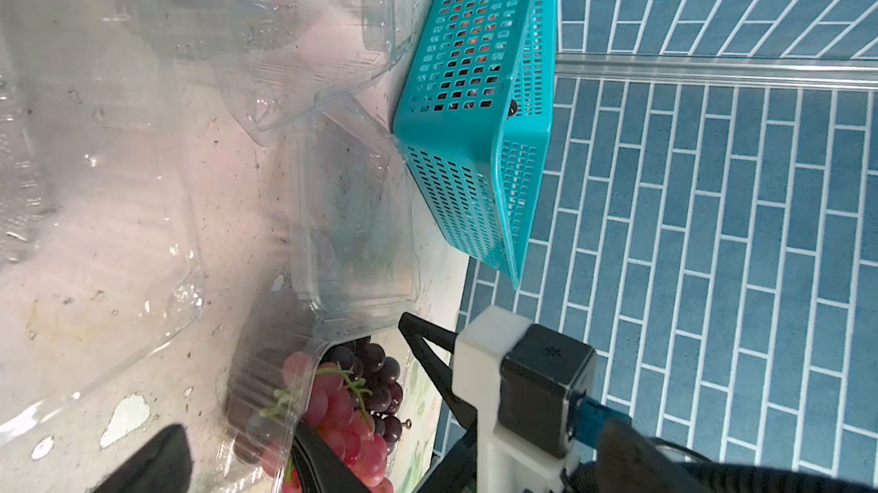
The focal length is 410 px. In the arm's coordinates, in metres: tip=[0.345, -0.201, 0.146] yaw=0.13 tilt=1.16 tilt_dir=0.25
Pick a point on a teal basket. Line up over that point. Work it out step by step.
Teal basket: at (478, 92)
Going straight down, the gripper lands at: (50, 288)
Error right in the image ≈ 0.260 m
Error up in the image ≈ 0.034 m
Image right, in the arm's axes = (cos(yaw), sin(yaw)) = (cos(0.13), sin(0.13)) = (0.992, 0.130)
Image up, in the arm's axes = (-sin(yaw), cos(yaw)) = (-0.130, 0.992)
Move = error right × image right + error up × image up = 0.260 × (0.992, 0.130) + 0.034 × (-0.130, 0.992) = (0.254, 0.068) m
Goal = tip + move = (0.345, -0.201) + (0.254, 0.068) = (0.599, -0.133) m
Length of the move = √(0.254² + 0.068²) = 0.263 m
Lined up before the move (within 0.02 m)? 0.263 ≥ 0.02, so no
